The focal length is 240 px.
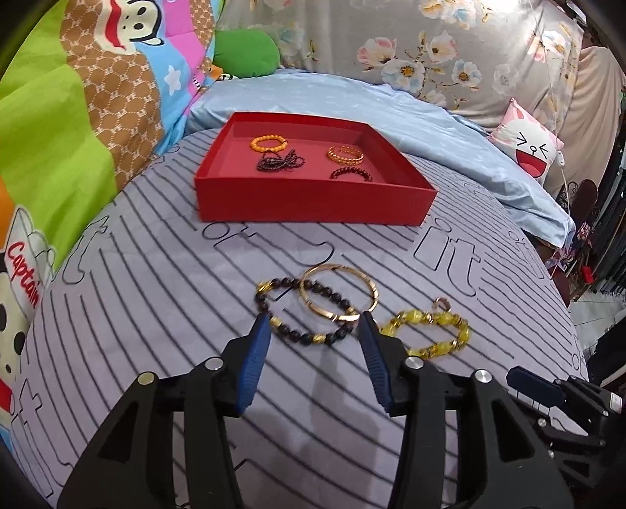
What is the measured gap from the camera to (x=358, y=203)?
0.720 ft

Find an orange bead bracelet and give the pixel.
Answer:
(268, 143)

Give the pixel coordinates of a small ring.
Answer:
(442, 302)

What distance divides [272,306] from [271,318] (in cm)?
1.3

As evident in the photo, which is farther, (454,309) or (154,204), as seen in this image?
(154,204)

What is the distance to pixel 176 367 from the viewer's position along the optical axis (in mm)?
122

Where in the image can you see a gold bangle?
(339, 267)

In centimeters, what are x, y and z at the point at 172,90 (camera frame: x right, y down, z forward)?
(-25.3, -29.7, 30.5)

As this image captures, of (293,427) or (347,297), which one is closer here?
(293,427)

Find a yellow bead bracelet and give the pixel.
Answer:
(464, 333)

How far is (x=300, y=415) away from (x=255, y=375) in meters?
0.06

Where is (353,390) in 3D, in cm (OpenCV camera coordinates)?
(2.6, 8.5, 13.2)

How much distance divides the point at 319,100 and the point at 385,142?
30.2 centimetres

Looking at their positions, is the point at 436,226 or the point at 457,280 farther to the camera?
the point at 436,226

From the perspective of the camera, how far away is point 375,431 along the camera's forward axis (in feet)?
0.37

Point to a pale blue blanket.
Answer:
[391,106]

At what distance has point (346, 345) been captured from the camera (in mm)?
154

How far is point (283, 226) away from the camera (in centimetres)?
22.2

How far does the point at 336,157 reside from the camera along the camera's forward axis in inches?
13.22

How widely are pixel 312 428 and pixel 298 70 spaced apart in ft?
4.04

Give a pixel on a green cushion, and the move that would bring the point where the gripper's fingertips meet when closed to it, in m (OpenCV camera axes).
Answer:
[245,53], offset (-0.267, -0.829, 0.547)

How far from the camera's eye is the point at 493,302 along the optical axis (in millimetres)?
194

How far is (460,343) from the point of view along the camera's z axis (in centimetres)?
15.8
